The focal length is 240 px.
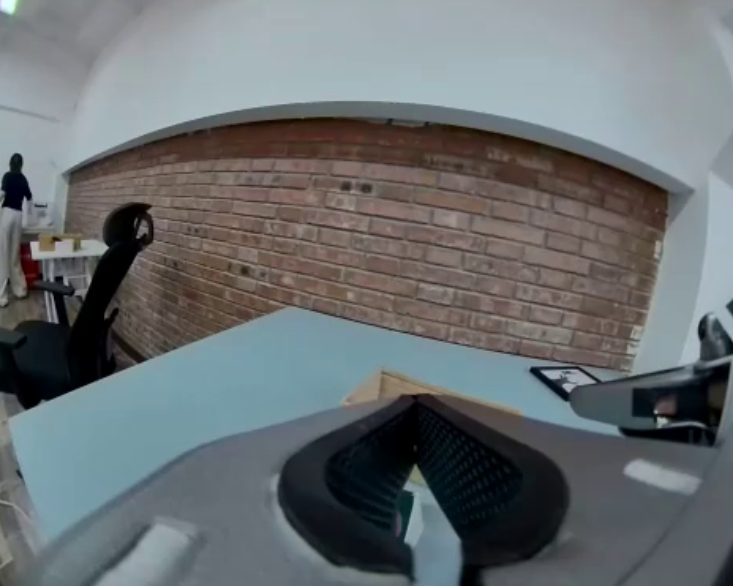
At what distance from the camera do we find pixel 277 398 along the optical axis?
40.3 cm

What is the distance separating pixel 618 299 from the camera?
0.526 meters

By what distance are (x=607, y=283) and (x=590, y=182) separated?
34.5 centimetres

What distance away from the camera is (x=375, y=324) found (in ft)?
2.634

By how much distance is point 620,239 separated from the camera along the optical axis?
1.628 ft

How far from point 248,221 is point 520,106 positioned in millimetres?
999

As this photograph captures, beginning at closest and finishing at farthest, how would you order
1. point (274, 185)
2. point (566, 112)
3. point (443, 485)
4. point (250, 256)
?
point (443, 485)
point (566, 112)
point (274, 185)
point (250, 256)

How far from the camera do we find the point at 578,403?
111 millimetres

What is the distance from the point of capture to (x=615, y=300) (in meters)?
0.531

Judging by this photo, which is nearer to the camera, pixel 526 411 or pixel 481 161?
pixel 526 411

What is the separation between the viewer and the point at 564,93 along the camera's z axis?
1.255ft

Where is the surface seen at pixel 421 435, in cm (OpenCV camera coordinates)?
(2.3, 6.6, 9.9)

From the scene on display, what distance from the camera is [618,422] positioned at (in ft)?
0.274

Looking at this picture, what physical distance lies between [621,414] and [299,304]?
2.924 feet

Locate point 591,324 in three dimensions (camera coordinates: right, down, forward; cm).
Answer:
(73.3, 11.7, 57.1)

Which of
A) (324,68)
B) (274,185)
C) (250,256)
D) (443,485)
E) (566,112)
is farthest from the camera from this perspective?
(250,256)

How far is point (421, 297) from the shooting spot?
2.426 feet

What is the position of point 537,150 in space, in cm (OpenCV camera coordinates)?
(51.4, -45.0, 54.6)

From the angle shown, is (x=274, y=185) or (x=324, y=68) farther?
(x=274, y=185)

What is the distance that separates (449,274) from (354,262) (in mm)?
310

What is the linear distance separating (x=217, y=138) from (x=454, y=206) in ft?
3.560

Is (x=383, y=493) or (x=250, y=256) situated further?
(x=250, y=256)

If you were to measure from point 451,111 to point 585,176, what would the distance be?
48.3 cm
